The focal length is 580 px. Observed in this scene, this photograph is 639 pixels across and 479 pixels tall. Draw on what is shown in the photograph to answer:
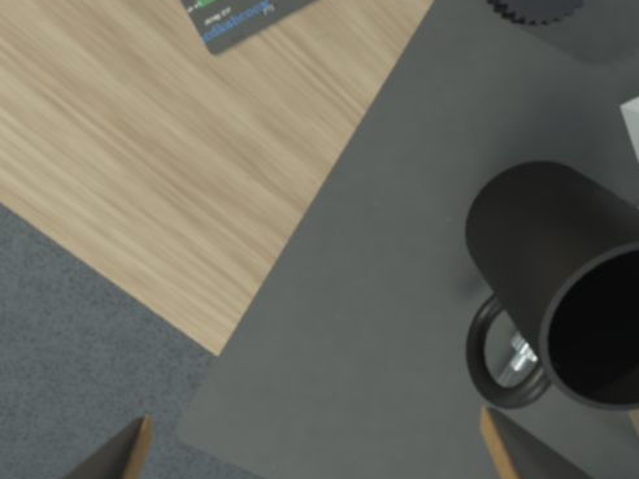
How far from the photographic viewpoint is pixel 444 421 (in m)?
0.38

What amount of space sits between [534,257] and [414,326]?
0.399 ft

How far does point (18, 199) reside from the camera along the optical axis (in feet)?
1.03

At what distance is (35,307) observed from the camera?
1.12 metres

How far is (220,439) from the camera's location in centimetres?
37.7

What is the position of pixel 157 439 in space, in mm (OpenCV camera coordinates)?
(-344, 426, 1242)

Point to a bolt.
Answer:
(516, 361)

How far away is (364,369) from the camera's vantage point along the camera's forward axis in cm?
35.9

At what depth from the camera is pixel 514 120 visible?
304 mm

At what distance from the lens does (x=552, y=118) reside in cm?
30.4

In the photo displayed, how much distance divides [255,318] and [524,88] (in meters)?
0.19

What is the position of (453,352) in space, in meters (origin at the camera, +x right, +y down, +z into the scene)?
(0.082, 0.069, 0.356)

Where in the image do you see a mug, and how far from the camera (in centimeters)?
(612,313), 28.6 centimeters

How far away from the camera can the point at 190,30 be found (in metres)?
0.28

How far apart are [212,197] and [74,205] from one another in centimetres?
7.5
